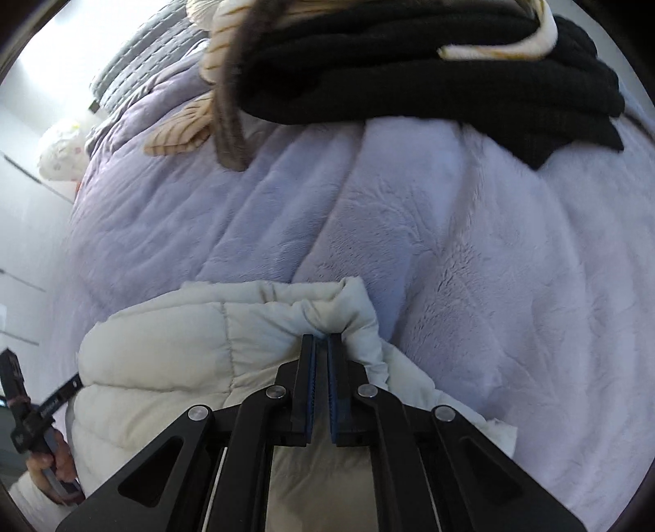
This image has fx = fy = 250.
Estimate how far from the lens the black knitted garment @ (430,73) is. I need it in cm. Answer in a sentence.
From the lens, the black knitted garment @ (430,73) is about 11.6 cm away.
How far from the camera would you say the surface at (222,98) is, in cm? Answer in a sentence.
The surface at (222,98) lies at roughly 16.4 cm from the camera.
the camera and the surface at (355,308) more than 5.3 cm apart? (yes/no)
yes
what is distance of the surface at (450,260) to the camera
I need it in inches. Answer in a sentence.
The z-distance from the camera to the surface at (450,260) is 4.6 in.
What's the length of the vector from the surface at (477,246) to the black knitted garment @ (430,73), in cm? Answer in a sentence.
As the crow flies, the surface at (477,246) to the black knitted garment @ (430,73) is 12.2 cm.
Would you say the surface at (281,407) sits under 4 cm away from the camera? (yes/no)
no
